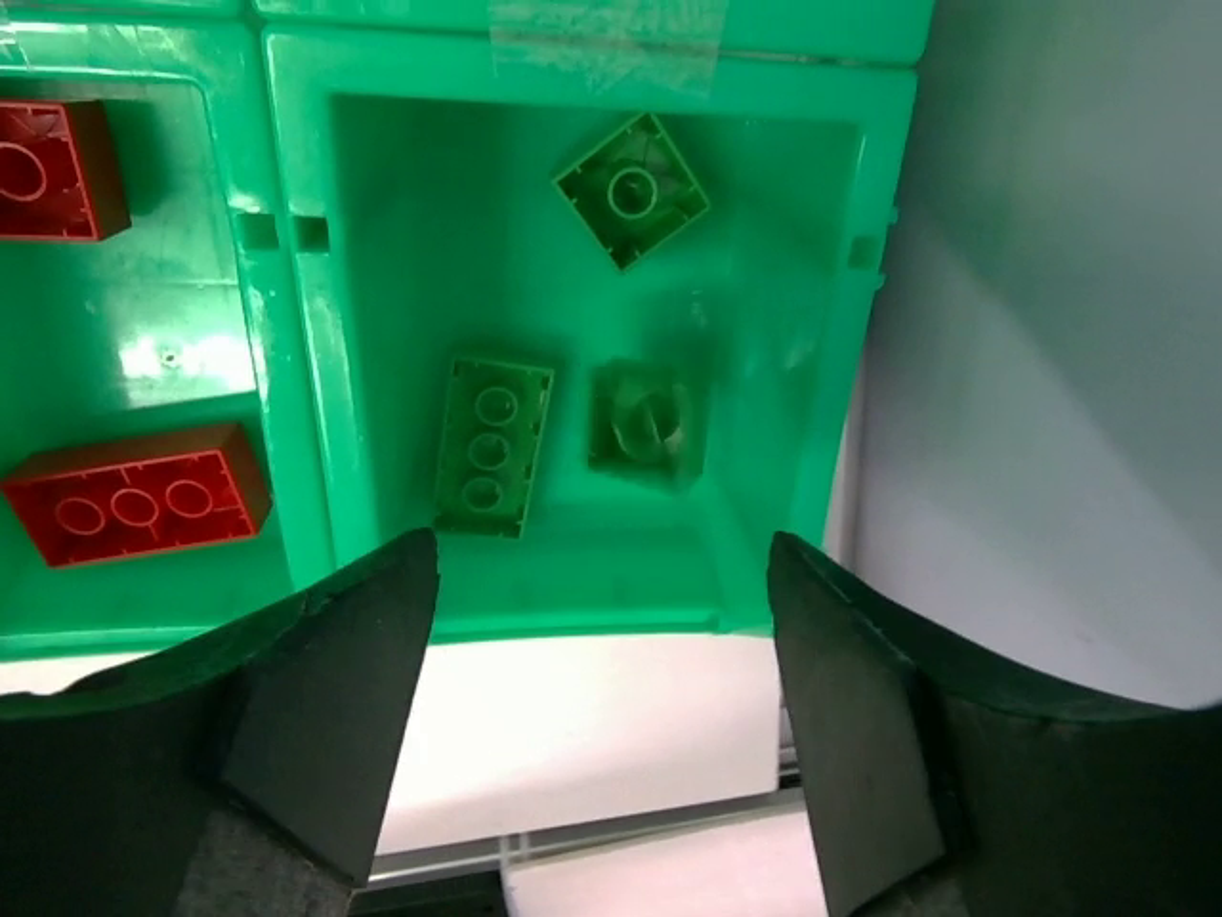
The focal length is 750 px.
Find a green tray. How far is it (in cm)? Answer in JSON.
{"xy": [440, 243], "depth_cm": 21.7}
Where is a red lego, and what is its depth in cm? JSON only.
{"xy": [167, 491], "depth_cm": 22.3}
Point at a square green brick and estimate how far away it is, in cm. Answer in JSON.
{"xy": [631, 190], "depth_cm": 19.9}
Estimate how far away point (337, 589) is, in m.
0.109
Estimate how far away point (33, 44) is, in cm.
12.2
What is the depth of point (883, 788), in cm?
8.0
